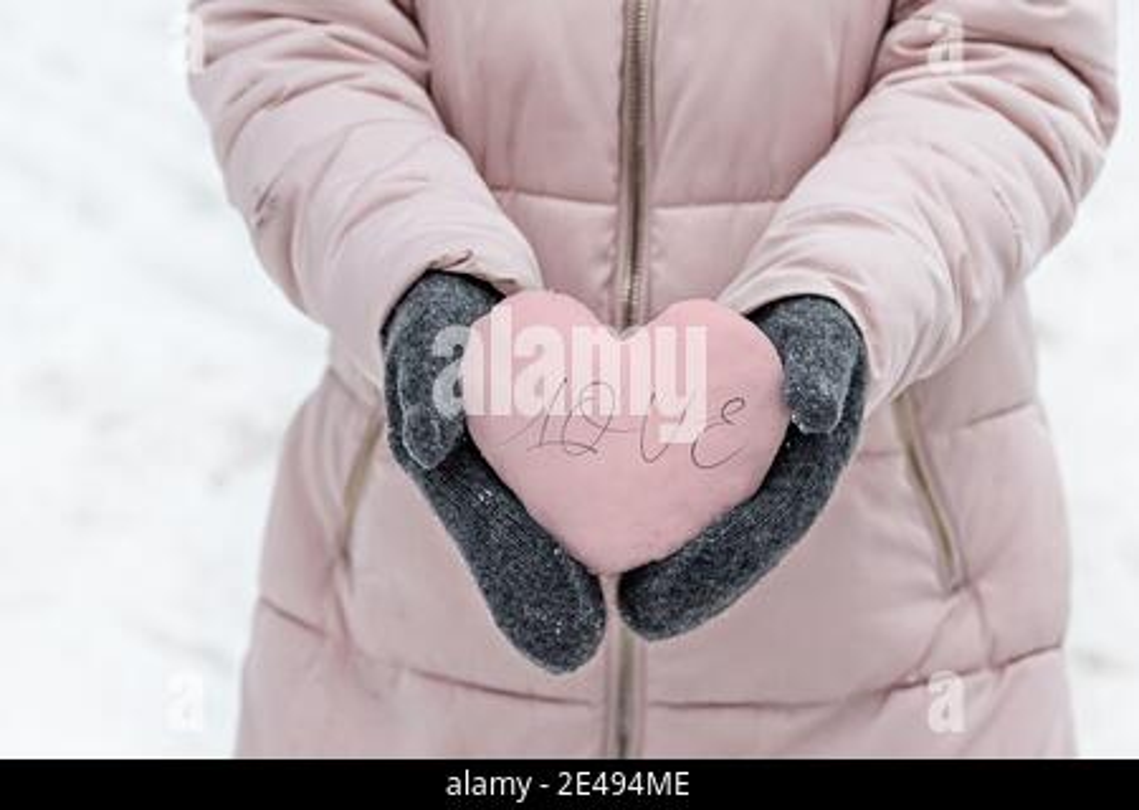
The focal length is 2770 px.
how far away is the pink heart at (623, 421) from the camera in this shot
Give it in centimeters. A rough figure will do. roughly 135 centimeters
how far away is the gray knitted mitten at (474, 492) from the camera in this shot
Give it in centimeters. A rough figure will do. roughly 134 centimeters
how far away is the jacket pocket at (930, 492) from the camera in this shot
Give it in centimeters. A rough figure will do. roughly 159 centimeters
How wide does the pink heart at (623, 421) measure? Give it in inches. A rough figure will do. roughly 6 inches
